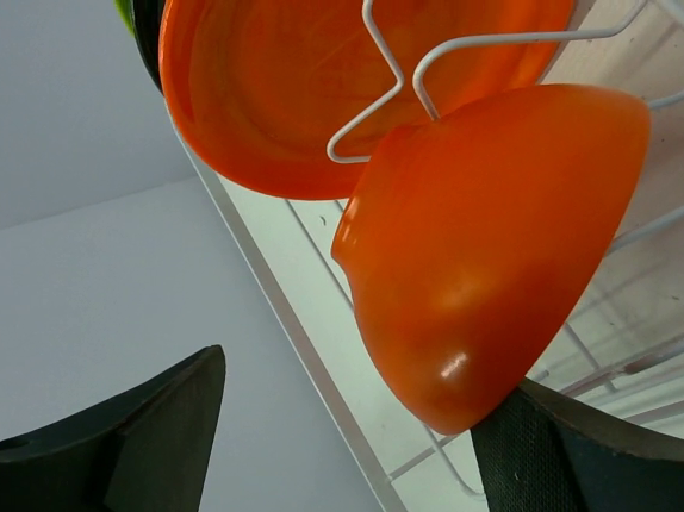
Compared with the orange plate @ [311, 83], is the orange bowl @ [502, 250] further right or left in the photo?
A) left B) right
B) right
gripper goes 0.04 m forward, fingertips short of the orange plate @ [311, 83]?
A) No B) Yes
B) Yes
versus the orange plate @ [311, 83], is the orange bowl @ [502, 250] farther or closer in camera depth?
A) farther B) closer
B) closer
